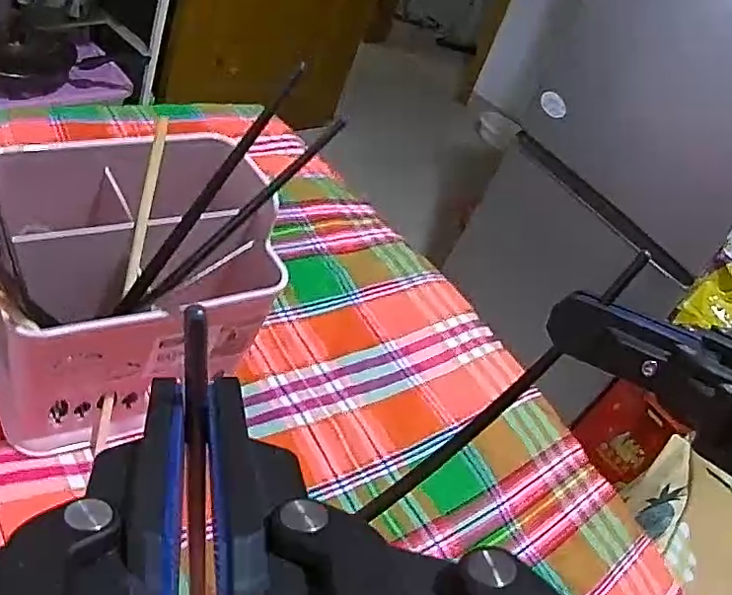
Q1. Point to the grey fridge, then give the depth in centimeters. Answer null if you can't see it.
A1. (x=700, y=39), 91 cm

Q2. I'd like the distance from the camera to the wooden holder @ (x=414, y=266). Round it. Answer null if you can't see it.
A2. null

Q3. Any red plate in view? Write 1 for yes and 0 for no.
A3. 0

Q4. depth of the pink divided holder @ (x=87, y=365)
Round it. Answer null if you can't see it.
A4. 27 cm.

